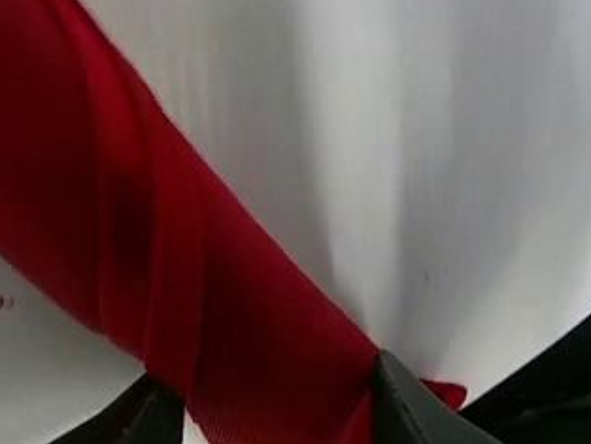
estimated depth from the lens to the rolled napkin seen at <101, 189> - 0.12 m
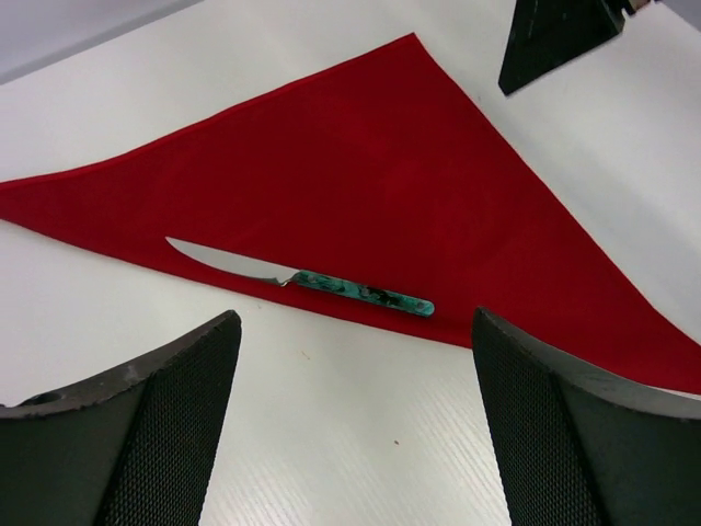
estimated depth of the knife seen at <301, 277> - 0.37 m
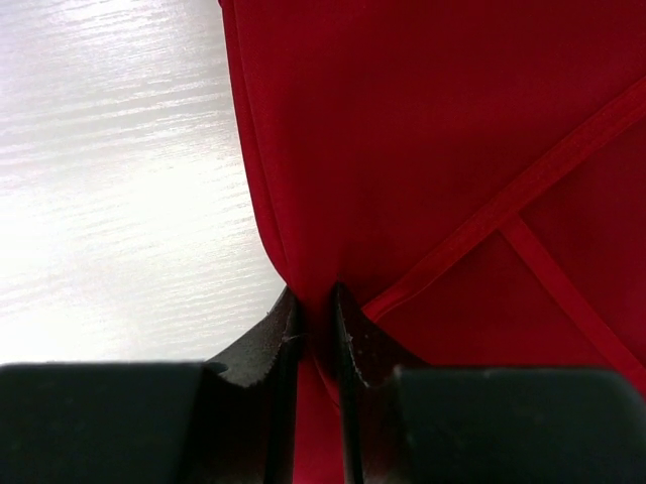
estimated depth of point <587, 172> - 0.13 m
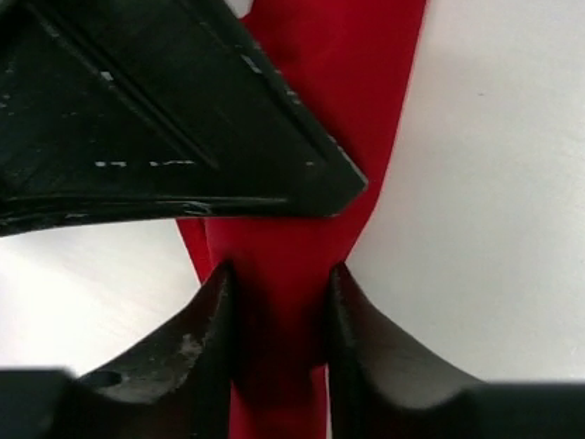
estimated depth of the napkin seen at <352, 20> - 0.14 m
